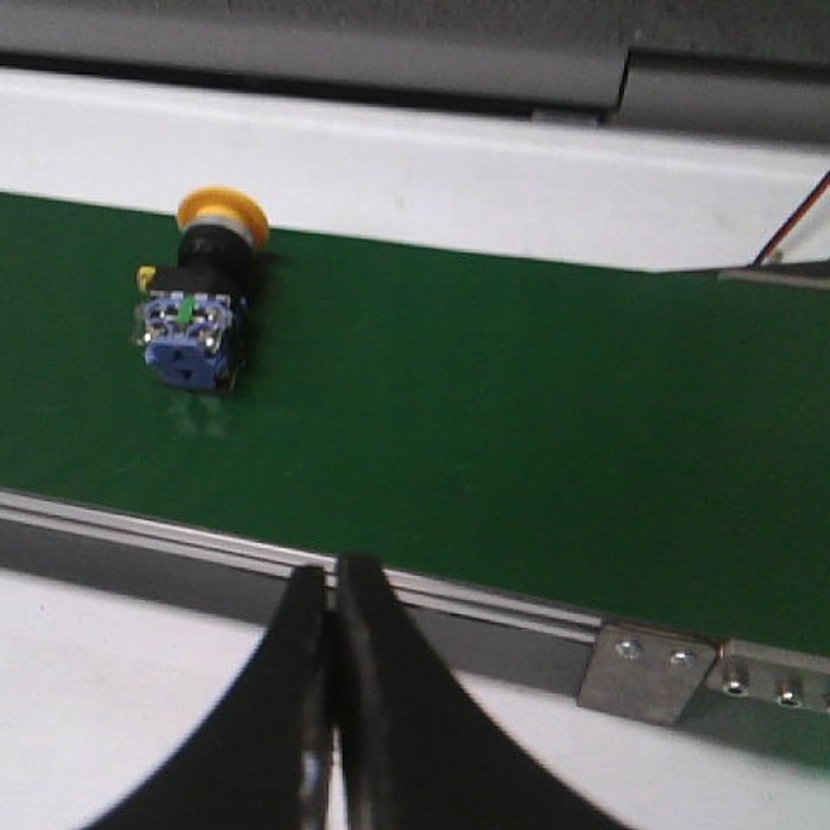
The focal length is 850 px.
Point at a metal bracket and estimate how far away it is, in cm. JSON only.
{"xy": [642, 675], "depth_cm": 27.5}
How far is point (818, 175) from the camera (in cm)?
46.6
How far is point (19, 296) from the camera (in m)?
0.362
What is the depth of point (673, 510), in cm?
27.8
